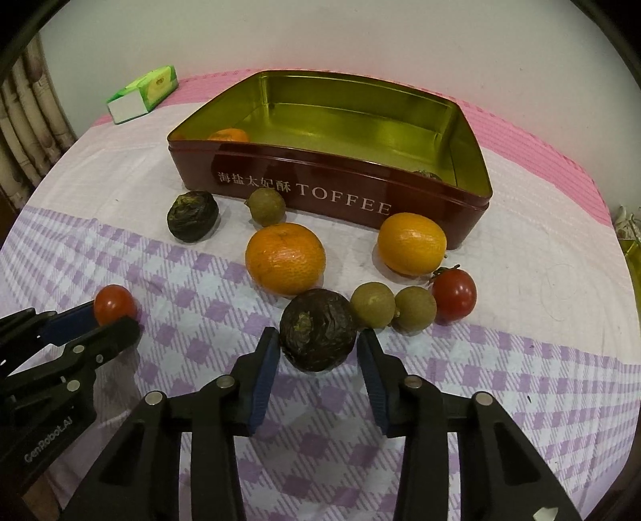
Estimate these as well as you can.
(1) relative to the red tomato @ [114, 303], is the dark wrinkled fruit @ [317, 322] left or right in the picture?
Solution: Right.
(2) Is the width of the dark wrinkled fruit @ [317, 322] shorter than 5 cm? (Y/N)
Solution: Y.
